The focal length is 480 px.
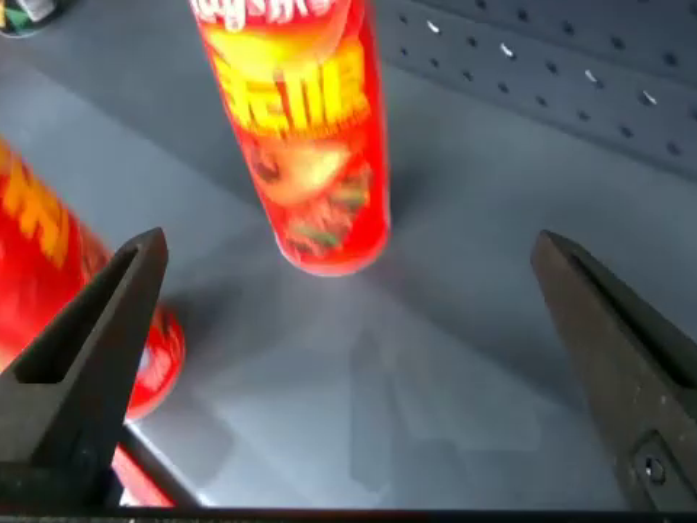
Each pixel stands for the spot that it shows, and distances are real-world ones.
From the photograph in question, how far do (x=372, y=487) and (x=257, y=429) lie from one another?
5.7 centimetres

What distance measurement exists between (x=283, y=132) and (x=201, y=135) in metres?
0.176

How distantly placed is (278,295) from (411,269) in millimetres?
73

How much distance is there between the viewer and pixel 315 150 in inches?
7.09

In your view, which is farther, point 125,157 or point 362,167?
point 125,157

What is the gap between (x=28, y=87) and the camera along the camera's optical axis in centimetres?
36.9

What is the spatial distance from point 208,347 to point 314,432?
70 millimetres

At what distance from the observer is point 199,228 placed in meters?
0.281

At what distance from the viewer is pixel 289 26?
13.8 cm

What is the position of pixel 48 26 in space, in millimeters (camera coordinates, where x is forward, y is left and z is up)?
(414, 276, 216)

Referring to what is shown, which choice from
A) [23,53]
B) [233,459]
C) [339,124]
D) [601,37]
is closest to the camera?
[339,124]

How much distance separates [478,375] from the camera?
0.227m

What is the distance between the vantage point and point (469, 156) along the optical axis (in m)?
0.297

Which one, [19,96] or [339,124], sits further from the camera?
[19,96]

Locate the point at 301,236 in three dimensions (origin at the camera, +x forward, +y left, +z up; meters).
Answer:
(0.228, 0.023, 0.012)

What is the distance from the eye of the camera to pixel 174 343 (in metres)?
0.233

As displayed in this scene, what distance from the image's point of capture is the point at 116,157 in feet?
1.047

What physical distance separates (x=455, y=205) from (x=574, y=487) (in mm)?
149

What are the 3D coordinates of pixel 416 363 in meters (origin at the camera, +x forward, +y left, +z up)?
(0.231, -0.032, -0.049)

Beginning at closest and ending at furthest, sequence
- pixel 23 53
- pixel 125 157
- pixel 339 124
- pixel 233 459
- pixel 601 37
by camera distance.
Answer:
pixel 339 124 < pixel 233 459 < pixel 601 37 < pixel 125 157 < pixel 23 53

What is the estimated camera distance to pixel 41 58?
0.388 metres

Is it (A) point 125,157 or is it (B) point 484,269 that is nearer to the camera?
(B) point 484,269

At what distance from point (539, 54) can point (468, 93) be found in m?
0.053
